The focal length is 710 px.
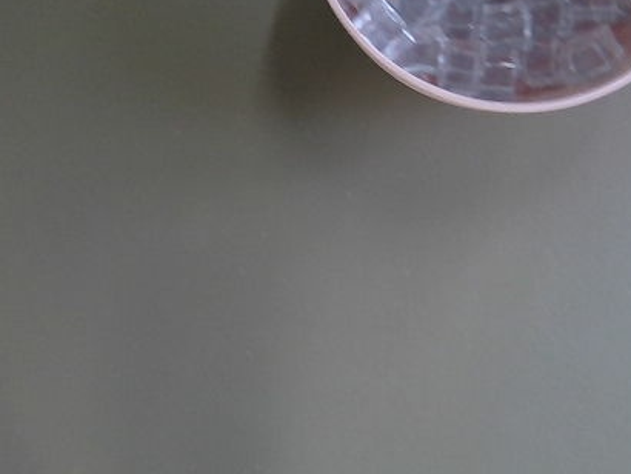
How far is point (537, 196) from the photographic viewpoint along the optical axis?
40.9 centimetres

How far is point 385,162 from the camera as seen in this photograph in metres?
0.41

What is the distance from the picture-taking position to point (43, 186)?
0.42 m

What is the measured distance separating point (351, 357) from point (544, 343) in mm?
112

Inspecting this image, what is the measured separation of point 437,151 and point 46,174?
0.740 feet

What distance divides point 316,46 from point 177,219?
129mm

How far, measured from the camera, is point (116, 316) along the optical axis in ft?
1.37

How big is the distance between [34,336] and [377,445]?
8.07 inches

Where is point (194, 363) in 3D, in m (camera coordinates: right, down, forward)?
(-0.069, 0.072, 0.416)

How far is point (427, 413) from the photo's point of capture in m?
0.41

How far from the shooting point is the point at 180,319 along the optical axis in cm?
41.6

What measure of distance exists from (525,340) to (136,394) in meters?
0.23

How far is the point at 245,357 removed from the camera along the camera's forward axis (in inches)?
16.33

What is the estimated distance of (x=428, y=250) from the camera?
0.41 meters

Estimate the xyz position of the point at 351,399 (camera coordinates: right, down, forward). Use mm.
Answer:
(21, 93, 413)

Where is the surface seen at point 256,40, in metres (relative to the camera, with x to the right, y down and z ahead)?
(-0.035, -0.115, 0.414)

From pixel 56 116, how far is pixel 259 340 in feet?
0.57

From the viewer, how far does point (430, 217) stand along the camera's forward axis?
41.1 centimetres
